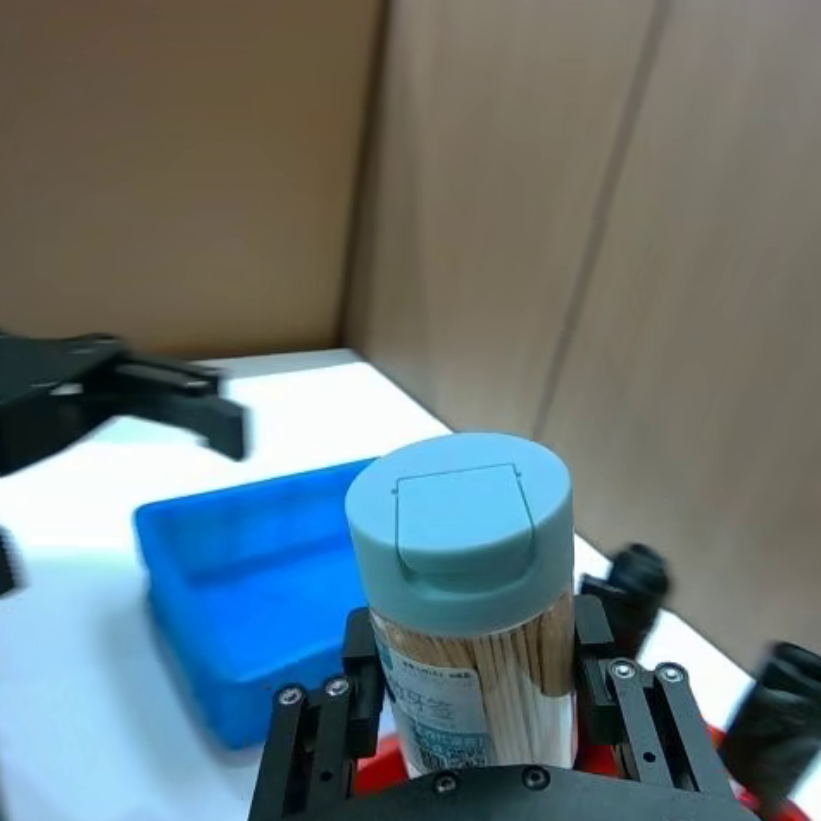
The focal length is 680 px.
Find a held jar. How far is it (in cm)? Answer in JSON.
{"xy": [464, 589], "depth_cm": 12.0}
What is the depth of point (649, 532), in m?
0.62
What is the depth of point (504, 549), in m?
0.12
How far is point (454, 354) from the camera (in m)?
0.80
